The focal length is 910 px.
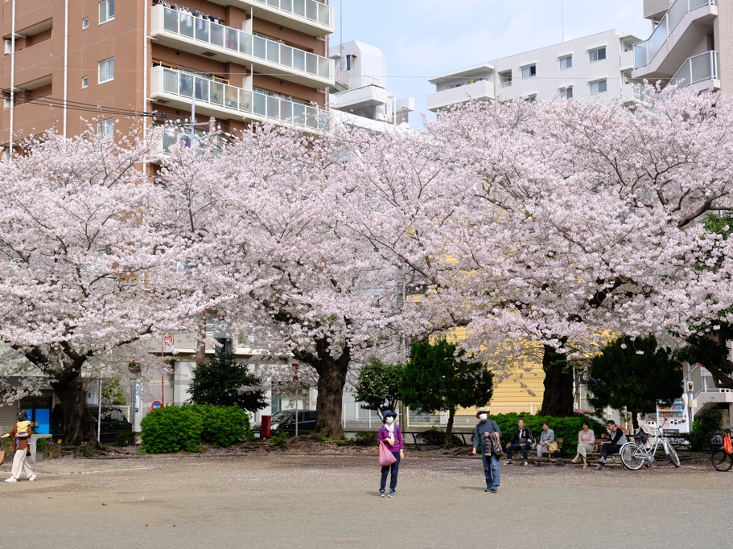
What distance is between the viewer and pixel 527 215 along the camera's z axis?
24330 mm

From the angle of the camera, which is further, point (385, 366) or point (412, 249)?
point (385, 366)

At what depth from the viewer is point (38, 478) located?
2048 centimetres

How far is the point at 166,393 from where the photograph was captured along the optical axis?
43.1 meters

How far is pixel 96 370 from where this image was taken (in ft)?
98.9

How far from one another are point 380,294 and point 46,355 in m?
10.5

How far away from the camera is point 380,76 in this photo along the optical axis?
221 ft

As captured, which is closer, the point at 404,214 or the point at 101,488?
the point at 101,488

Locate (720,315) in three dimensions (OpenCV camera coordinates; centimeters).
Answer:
(828, 96, 2122)

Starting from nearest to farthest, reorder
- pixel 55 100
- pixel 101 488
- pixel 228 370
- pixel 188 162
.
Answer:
pixel 101 488
pixel 188 162
pixel 228 370
pixel 55 100

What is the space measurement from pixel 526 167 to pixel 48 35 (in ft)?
103

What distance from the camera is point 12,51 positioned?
4584 centimetres

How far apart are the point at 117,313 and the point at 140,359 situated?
16.9ft

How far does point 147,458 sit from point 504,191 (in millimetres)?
12986

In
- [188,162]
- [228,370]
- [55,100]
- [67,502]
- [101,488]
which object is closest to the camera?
[67,502]

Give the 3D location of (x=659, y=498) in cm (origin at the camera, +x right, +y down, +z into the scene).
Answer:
(487, 373, 1509)

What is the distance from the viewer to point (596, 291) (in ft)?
78.7

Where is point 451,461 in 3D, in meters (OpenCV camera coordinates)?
(2.37, 5.21, 25.24)

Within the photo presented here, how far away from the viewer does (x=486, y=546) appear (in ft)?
33.2

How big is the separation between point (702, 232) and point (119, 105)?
28062mm

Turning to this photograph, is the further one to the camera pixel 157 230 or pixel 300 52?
pixel 300 52

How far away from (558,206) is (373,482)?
870 cm

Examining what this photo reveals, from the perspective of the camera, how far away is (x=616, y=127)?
2406 cm
